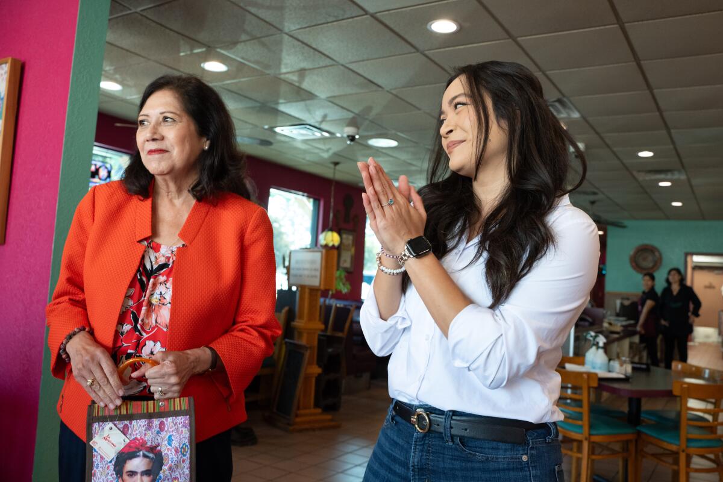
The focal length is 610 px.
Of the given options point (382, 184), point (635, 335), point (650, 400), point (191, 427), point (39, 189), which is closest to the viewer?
point (382, 184)

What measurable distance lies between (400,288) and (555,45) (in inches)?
147

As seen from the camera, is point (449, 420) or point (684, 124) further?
point (684, 124)

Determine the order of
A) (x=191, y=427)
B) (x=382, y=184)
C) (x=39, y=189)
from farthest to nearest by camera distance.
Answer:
(x=39, y=189), (x=191, y=427), (x=382, y=184)

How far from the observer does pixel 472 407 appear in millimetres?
1112

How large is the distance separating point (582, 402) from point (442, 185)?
2.84 meters

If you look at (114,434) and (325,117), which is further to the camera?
(325,117)

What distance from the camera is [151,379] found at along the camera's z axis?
4.46 feet

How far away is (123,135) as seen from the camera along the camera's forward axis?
7.66 meters

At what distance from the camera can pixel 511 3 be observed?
149 inches

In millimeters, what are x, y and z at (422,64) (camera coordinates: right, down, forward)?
(502, -1447, 4996)

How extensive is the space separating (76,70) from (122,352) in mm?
1642

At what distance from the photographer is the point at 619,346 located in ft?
30.6

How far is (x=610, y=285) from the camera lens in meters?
14.9

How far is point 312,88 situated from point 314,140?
2.22 m

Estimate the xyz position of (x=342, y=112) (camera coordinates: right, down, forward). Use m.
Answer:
(-0.21, -1.39, 6.60)

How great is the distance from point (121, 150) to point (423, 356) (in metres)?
7.31

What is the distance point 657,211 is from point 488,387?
12973mm

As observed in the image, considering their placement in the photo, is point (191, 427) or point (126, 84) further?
point (126, 84)

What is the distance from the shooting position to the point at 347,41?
15.1 ft

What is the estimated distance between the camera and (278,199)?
33.6 ft

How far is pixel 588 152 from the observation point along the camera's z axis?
24.6 feet

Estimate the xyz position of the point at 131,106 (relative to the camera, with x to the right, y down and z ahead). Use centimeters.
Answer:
(-264, -154, 700)
